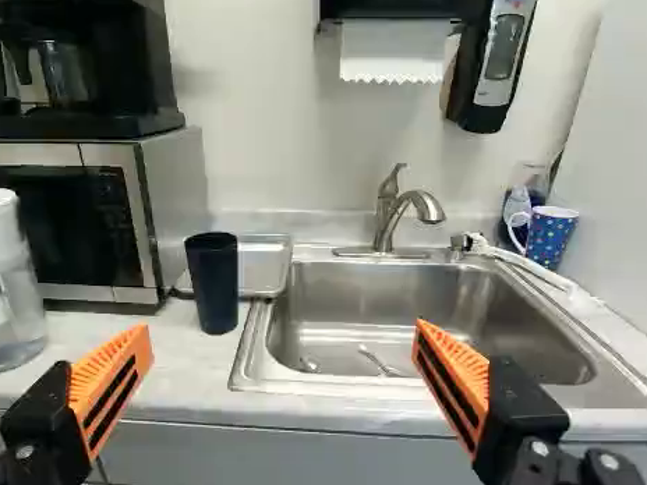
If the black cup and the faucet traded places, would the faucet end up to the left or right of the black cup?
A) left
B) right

A

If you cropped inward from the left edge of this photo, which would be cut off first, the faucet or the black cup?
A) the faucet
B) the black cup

B

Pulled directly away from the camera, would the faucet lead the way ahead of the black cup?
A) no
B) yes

B

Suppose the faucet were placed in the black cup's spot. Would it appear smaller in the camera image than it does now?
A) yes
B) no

B

